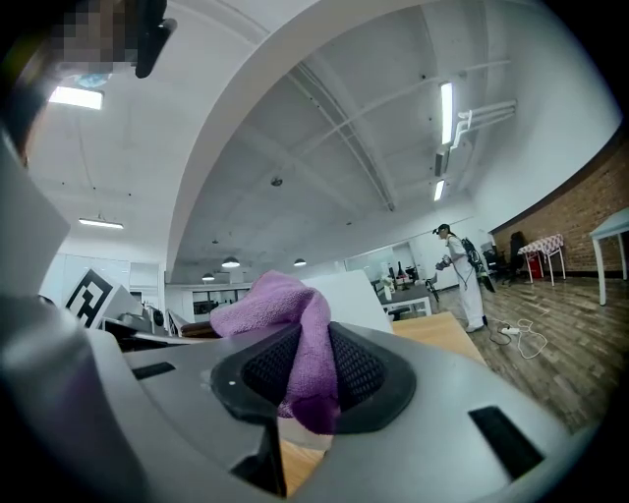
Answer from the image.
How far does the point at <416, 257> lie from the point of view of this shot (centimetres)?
502.0

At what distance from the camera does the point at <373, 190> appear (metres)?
4.256

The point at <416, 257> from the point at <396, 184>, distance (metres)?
2.907

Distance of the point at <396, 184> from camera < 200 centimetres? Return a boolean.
False

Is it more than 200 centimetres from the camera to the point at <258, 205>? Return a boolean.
True

